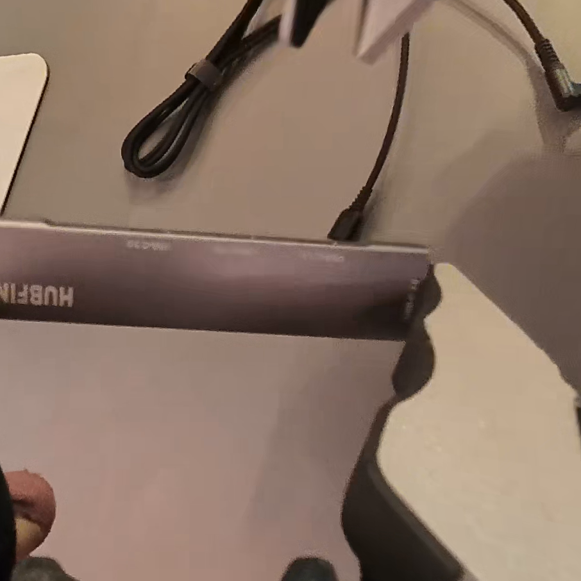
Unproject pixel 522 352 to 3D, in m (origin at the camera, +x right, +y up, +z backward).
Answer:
(0.039, -0.011, -0.102)

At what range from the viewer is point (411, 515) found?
0.228 feet

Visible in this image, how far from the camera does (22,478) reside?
0.375ft

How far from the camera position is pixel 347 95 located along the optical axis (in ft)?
1.019

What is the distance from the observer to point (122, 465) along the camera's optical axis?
280mm

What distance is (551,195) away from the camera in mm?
267

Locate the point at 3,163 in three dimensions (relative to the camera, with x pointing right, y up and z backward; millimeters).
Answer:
(-229, 101, -372)

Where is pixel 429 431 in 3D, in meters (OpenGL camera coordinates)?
(0.019, -0.021, -0.082)

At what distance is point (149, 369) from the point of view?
294mm

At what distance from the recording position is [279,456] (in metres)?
0.262

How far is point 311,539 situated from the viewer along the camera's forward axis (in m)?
0.248

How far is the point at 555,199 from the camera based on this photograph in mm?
266

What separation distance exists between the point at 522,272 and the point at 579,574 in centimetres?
20.9

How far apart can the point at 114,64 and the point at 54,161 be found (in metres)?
0.087
